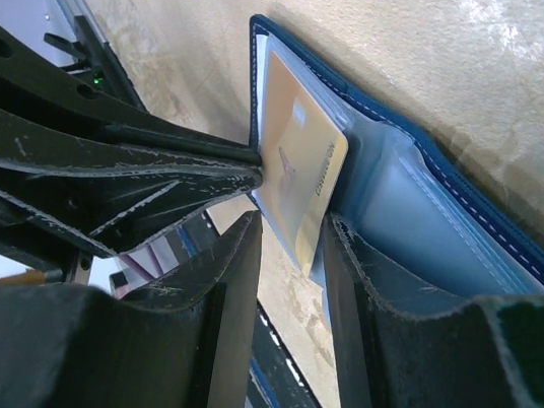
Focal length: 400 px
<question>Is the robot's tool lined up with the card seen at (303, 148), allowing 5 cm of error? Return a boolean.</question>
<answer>true</answer>
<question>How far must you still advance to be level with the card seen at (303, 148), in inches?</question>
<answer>around 0.7 in</answer>
